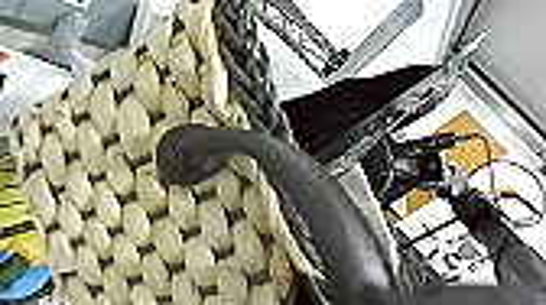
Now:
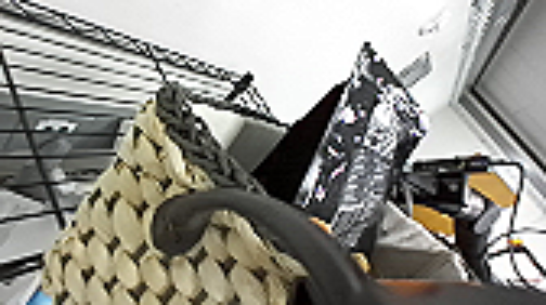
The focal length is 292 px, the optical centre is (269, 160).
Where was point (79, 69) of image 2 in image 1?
out of view
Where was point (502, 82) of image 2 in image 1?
[486, 35]
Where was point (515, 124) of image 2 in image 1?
[498, 79]
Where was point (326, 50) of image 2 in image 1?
out of view
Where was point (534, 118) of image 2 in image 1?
[518, 68]
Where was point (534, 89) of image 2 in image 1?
[518, 36]
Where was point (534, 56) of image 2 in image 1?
[518, 0]
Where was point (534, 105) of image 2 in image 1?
[518, 54]
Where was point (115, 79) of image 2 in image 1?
out of view
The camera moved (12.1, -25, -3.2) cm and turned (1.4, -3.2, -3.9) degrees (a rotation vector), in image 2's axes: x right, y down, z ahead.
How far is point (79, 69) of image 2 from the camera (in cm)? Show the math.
Match in image 1: out of view, so can't triangulate
Depth by eye ≈ 58.0 cm
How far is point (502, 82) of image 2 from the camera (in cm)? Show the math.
Match in image 1: (486, 35)
Lens distortion: small
Corrected for the turn = (486, 35) rotated by (-1.4, 3.2, 3.9) degrees = (518, 54)
Disparity in y = 54 − 82 = -28 px
Pixels from centre = 54 − 160 = -106 px
Depth = (focal length × move down − pixels from centre × move ahead) / disparity = (292 × (-25) − (-106) × (-3.2)) / (-28) = (-7300 − 339.2) / (-28) = -7639.2 / (-28) = 272.8 cm
